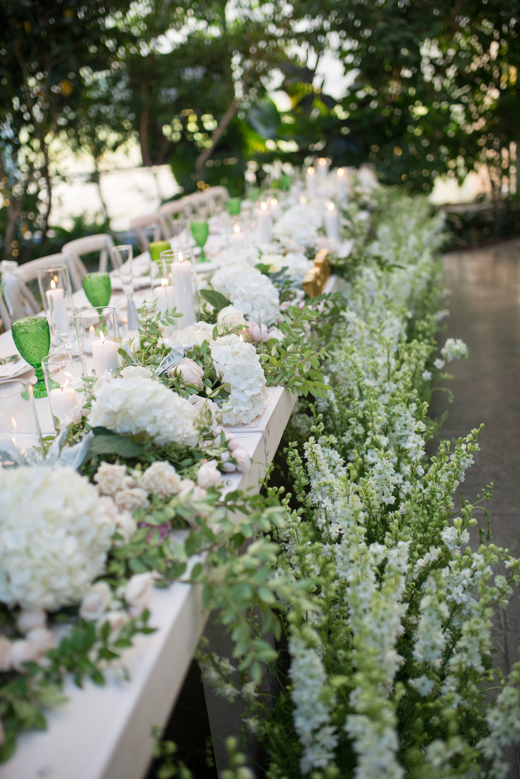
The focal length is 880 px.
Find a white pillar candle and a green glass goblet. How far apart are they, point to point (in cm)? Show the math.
White pillar candle: at (183, 293), depth ≈ 219.9 cm
Green glass goblet: at (33, 346), depth ≈ 201.5 cm
Gap across the image ≈ 35.5 cm
Depth gap = 219.9 - 201.5 = 18.4 cm
Distance = √(gap across the image² + depth gap²) = √(35.5² + 18.4²) = 40.0 cm
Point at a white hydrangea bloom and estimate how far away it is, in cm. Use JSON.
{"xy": [144, 410], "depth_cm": 151.0}
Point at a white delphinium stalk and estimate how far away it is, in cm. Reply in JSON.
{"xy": [311, 705], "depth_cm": 137.9}
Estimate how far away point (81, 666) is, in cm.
126.2
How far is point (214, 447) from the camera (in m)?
1.611
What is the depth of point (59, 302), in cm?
232.1
